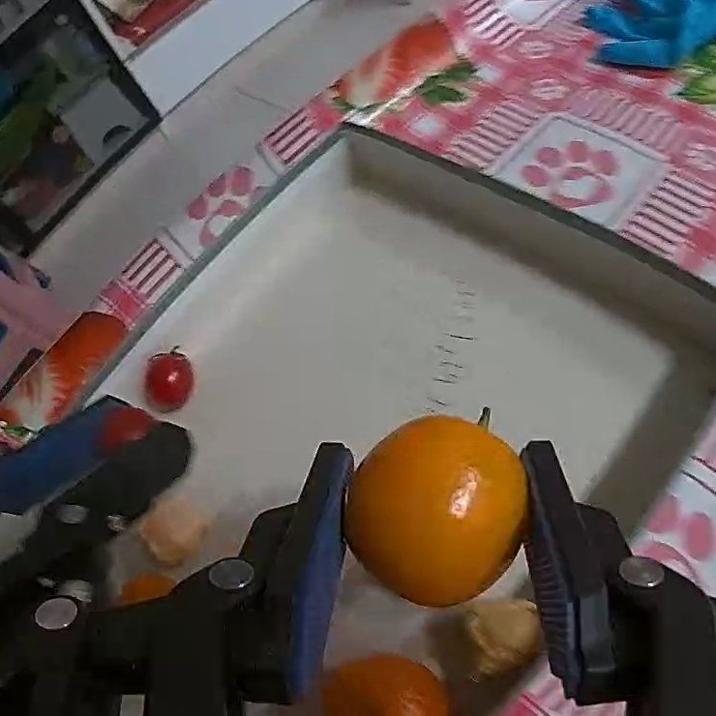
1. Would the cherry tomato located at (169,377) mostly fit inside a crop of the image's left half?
Yes
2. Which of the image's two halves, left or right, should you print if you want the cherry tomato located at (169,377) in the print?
Left
